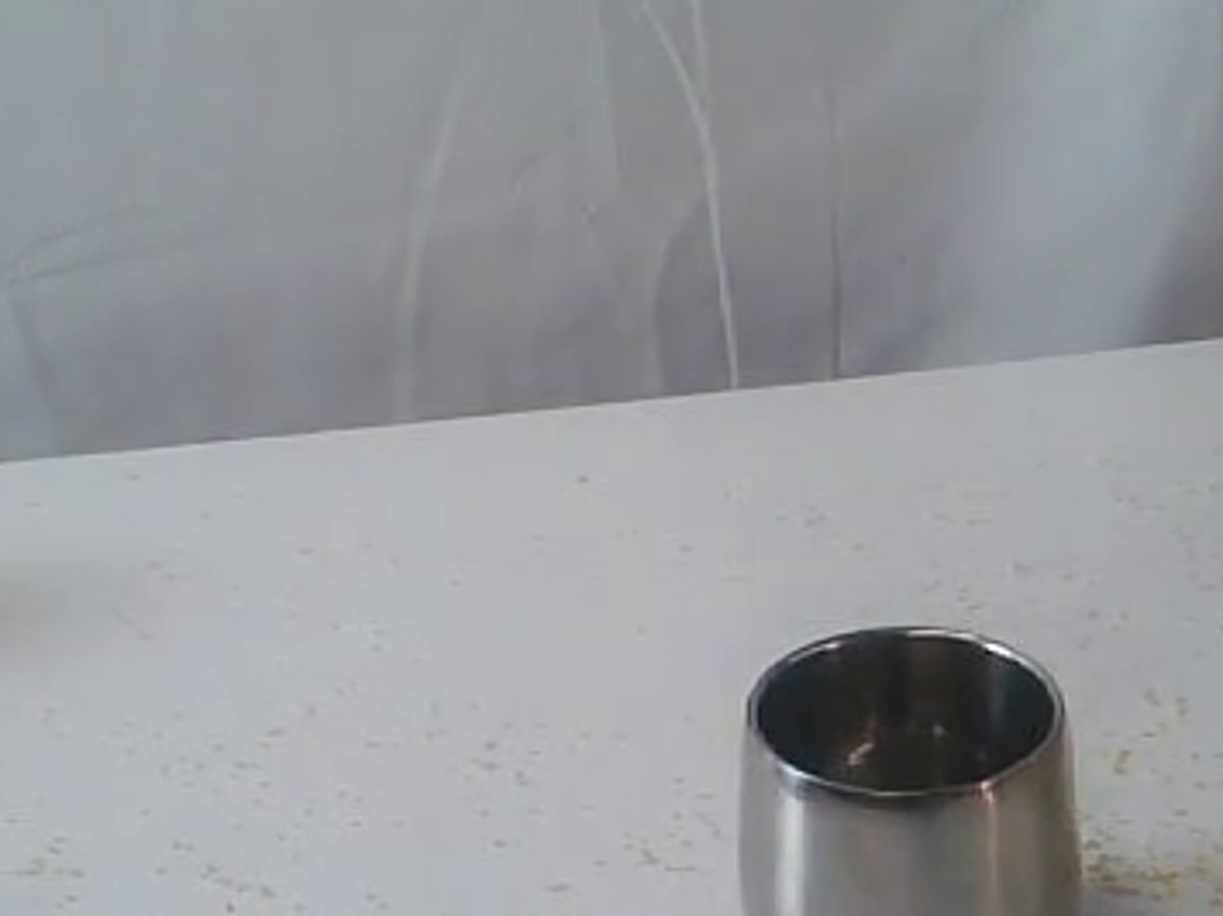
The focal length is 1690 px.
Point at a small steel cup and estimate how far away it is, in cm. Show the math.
Position in the image: (907, 824)
Edges: (738, 841), (1076, 841)
Size in pixels = 1076 − 738 = 338 px
Real size ≈ 7.0 cm
Depth = focal length × real size / size in pixels = 1690 × 7.0 / 338 = 35.0 cm
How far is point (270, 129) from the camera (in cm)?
73.8
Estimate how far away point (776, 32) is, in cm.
72.0
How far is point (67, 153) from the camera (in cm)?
74.1
